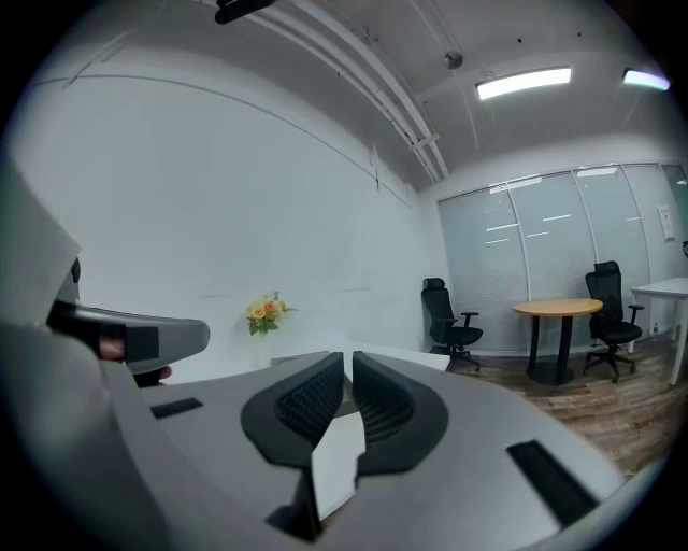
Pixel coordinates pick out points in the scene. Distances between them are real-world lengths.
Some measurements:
d(point (267,228), point (468,179)) = 2.727 m
est. distance point (393,267) to point (472,196) = 1.766 m
point (267,228) camera depth = 0.666 m
point (317,136)–point (326,195) distance = 0.486 m
depth of point (326,195) = 0.941 m
